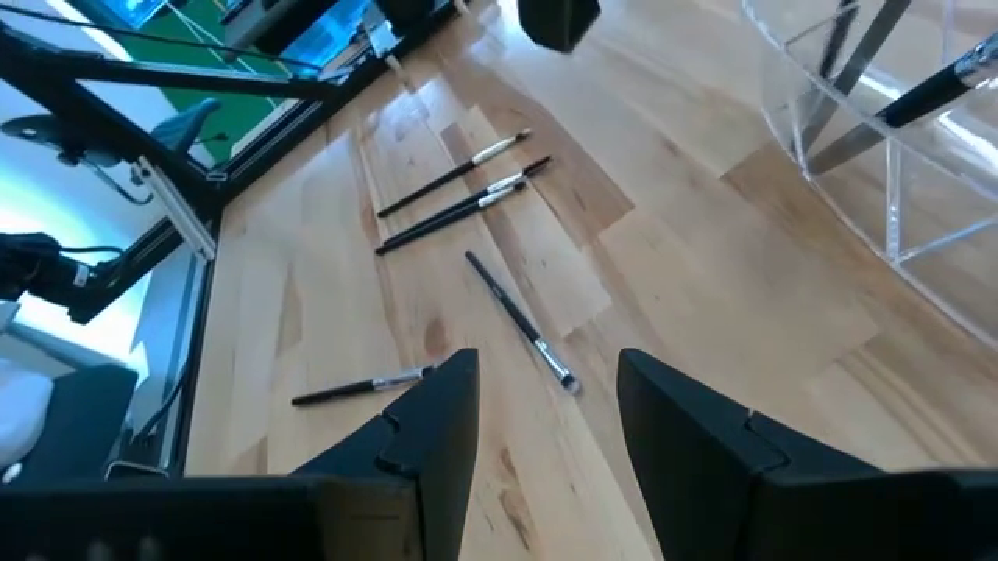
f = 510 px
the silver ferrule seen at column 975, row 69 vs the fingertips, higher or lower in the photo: higher
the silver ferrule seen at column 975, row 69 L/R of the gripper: right
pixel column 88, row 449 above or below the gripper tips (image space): below
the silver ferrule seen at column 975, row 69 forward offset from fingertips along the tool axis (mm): 93
